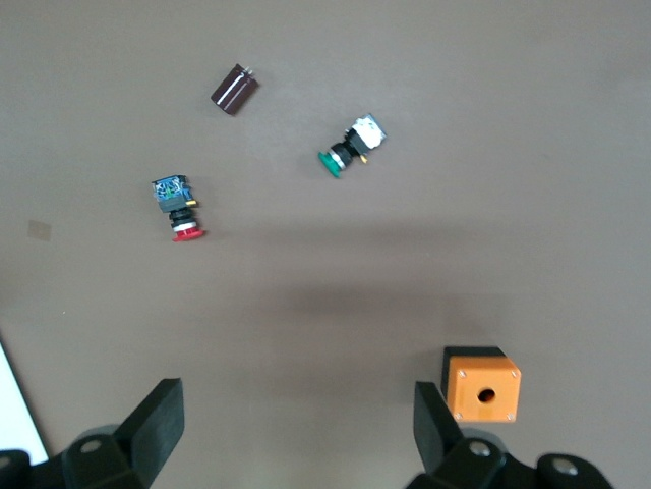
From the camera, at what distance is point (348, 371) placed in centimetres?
54.7

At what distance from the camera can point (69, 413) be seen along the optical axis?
0.573 meters

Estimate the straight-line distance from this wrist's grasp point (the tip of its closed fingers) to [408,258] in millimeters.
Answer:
367

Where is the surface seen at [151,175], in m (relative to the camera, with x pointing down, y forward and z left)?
(-0.089, 0.496, 0.224)

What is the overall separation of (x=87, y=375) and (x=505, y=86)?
2.213ft

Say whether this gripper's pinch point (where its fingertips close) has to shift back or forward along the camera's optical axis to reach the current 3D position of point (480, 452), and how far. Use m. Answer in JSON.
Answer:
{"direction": "back", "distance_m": 0.062}

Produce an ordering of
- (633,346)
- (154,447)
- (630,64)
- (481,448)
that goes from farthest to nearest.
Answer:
(633,346) > (630,64) > (154,447) > (481,448)

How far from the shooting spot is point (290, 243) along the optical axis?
20.06 inches

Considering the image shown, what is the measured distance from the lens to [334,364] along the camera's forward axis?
54.5 cm

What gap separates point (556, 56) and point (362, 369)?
456 millimetres

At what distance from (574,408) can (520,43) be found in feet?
1.604

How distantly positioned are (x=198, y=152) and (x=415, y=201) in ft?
0.907

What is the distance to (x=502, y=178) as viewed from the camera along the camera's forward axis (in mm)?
484

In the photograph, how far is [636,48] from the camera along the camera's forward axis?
448mm

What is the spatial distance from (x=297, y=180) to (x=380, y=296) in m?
0.186

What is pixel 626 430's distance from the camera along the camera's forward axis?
1.820 ft

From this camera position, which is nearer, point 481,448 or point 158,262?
point 481,448

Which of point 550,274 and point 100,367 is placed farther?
point 100,367

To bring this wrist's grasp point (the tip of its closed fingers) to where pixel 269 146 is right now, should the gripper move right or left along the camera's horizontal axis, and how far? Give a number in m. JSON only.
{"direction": "left", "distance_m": 0.062}

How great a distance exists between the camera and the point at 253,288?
524mm

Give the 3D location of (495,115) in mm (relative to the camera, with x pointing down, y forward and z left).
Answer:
(-156, 468, -201)

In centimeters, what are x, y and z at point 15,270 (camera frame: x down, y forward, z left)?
(3.3, 52.7, 42.3)

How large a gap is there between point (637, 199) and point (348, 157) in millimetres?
364

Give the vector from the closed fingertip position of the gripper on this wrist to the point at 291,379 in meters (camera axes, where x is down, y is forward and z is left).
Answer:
(0.127, 0.388, 0.041)

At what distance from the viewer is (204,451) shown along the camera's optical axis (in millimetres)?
582

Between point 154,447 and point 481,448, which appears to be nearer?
point 481,448

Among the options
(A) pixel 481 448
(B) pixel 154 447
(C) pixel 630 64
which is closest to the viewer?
(A) pixel 481 448
